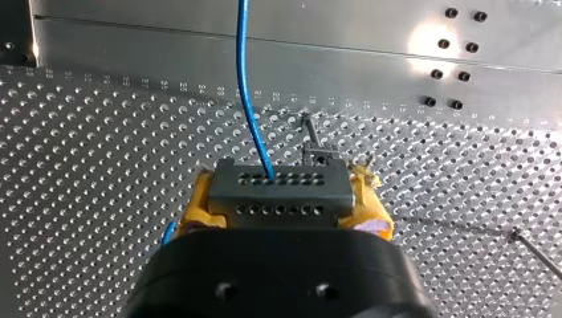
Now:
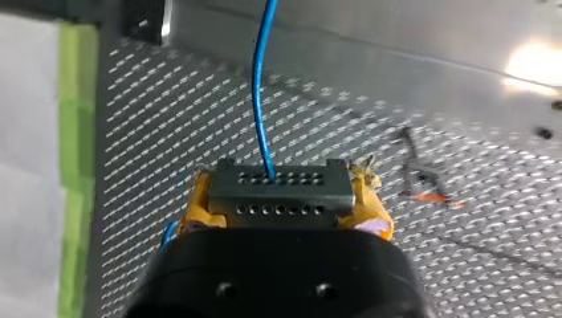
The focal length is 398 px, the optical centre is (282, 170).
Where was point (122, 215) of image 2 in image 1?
[28, 255]
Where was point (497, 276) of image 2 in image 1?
[413, 240]
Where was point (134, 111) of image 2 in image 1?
[18, 142]
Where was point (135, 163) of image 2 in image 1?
[31, 197]
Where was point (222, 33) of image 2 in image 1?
[100, 45]
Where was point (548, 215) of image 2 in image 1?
[446, 175]
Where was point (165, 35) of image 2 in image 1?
[37, 55]
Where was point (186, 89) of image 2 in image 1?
[72, 109]
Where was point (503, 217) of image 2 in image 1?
[407, 185]
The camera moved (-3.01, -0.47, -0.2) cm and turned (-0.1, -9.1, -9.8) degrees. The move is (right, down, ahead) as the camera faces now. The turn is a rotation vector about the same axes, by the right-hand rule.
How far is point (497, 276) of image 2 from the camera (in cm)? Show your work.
Match in image 1: (413, 240)
Lens distortion: small
Without the rotation = (413, 240) rotated by (0.1, 9.1, 9.8) degrees = (472, 272)
Parallax in x = 472 - 497 = -25 px
Pixels from centre = 472 - 282 = 190 px
Depth = (focal length × move right - pixels from centre × move ahead) / parallax = (398 × (-3.01) - 190 × (-0.2)) / (-25) = (-1197.98 - (-38)) / (-25) = -1159.98 / (-25) = 46.4 cm
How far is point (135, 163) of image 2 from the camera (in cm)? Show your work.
Match in image 1: (31, 197)
Lens distortion: small
Without the rotation = (31, 197) rotated by (0.1, 9.1, 9.8) degrees = (111, 160)
Parallax in x = 111 - 135 = -24 px
Pixels from centre = 111 - 282 = -171 px
Depth = (focal length × move right - pixels from centre × move ahead) / parallax = (398 × (-3.01) - (-171) × (-0.2)) / (-24) = (-1197.98 - 34.2) / (-24) = -1232.18 / (-24) = 51.3 cm
